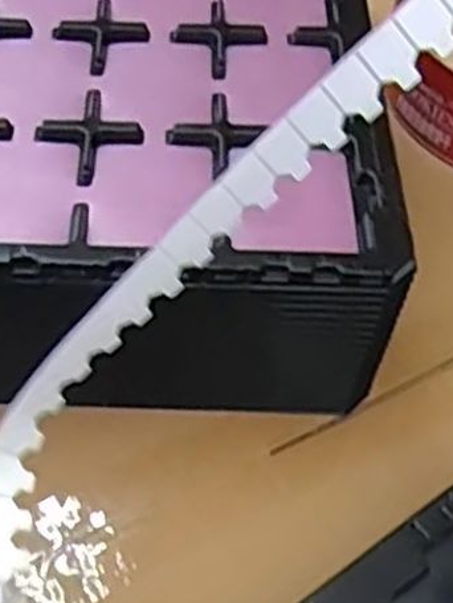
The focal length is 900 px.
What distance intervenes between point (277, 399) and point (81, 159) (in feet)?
0.647

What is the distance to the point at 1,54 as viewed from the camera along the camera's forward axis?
24.25 inches

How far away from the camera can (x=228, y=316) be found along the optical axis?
0.523m

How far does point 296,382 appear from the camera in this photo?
22.49 inches

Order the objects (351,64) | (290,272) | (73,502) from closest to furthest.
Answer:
1. (351,64)
2. (290,272)
3. (73,502)

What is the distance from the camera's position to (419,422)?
1.968ft

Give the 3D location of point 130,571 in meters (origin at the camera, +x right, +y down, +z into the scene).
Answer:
(-0.057, 0.160, 0.527)

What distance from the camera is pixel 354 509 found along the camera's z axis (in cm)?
56.4

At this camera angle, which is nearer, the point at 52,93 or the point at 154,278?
the point at 154,278

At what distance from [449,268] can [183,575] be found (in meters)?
0.302

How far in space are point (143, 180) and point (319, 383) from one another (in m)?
0.169

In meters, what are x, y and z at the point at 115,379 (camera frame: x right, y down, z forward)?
(-0.070, 0.050, 0.567)

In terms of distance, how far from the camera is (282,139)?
0.408 meters

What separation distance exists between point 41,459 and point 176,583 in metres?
0.118

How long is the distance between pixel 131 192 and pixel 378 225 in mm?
151

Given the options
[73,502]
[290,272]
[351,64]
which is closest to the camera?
[351,64]

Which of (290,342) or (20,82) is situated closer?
(290,342)

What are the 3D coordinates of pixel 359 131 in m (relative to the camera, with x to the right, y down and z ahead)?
(0.079, -0.102, 0.552)

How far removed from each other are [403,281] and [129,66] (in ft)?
0.804

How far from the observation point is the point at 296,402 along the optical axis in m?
0.590

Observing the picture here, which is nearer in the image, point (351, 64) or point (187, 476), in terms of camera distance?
point (351, 64)

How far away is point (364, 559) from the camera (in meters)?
0.495

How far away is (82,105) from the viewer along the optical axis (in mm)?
587
